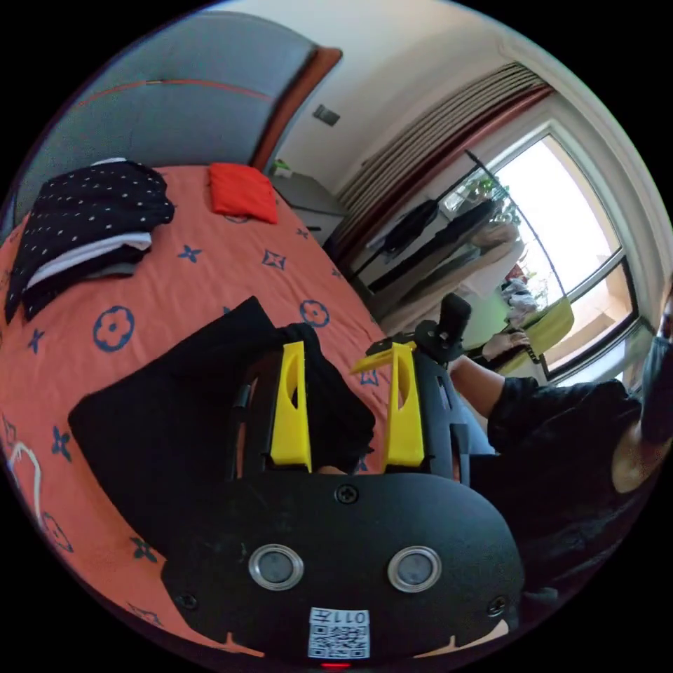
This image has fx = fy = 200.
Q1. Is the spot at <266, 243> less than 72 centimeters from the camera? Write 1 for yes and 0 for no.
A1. 1

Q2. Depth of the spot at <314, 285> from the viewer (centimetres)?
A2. 42.5

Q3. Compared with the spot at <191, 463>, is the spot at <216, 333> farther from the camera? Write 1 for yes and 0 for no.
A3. 1

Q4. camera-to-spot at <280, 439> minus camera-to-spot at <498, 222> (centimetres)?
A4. -48.2

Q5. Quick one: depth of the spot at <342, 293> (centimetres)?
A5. 47.5

